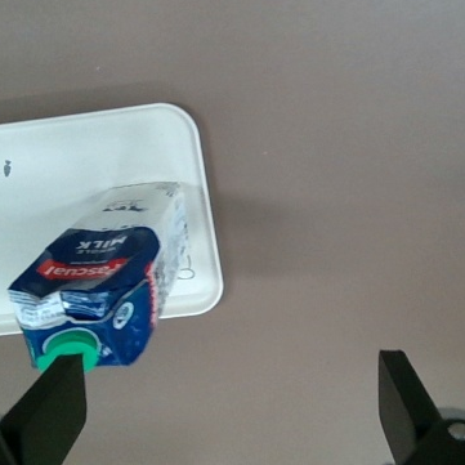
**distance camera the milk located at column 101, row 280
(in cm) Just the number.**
31

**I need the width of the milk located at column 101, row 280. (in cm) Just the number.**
10

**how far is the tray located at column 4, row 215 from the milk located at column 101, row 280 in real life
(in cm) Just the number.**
23

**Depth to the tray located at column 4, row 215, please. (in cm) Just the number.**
49

